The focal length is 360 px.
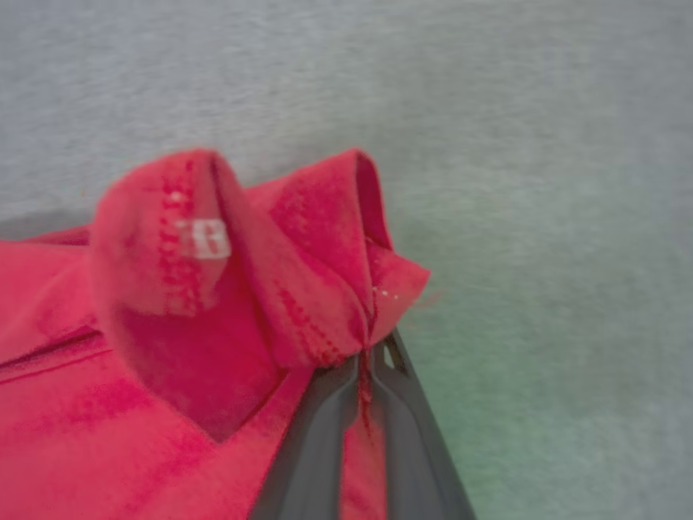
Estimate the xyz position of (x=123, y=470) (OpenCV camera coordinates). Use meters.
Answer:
(-0.080, 0.075, 0.127)

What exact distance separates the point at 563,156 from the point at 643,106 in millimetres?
43

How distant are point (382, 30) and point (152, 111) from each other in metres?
0.104

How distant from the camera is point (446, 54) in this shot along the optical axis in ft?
0.480

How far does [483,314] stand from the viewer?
13.4 cm

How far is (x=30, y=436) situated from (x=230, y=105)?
0.151m

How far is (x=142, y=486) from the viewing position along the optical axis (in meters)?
0.129

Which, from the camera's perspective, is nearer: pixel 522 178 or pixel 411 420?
pixel 411 420

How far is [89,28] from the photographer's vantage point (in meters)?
0.164

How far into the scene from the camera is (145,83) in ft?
0.513

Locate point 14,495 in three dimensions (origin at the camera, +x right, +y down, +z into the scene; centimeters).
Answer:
(-13.2, 9.3, 13.8)

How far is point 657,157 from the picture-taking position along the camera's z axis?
0.453ft

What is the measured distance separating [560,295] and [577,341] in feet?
0.062

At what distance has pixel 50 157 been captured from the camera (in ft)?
0.511

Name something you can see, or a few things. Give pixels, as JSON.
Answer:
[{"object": "garment", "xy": [247, 282]}]

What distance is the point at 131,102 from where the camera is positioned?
156 millimetres
